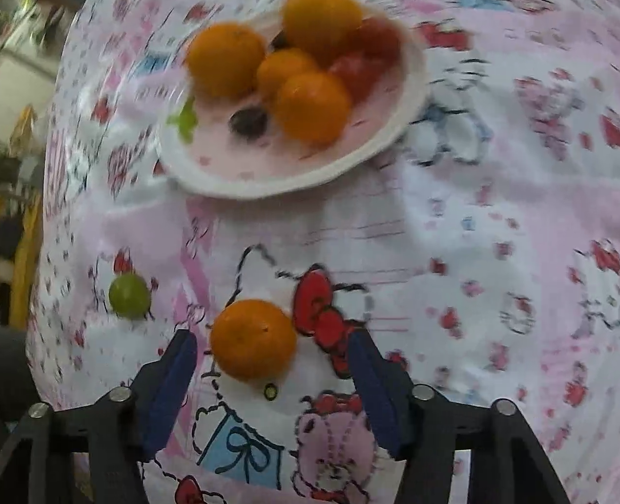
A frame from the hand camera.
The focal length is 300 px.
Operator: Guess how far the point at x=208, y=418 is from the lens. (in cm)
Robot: 14.8 cm
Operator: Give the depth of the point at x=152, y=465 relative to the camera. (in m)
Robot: 0.140 m
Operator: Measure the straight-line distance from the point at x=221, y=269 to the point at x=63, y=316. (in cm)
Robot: 17.0 cm
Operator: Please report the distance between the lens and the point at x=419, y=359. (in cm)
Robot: 13.0 cm
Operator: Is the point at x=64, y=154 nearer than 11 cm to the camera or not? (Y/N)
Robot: N
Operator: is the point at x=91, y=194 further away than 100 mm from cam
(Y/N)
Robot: Y
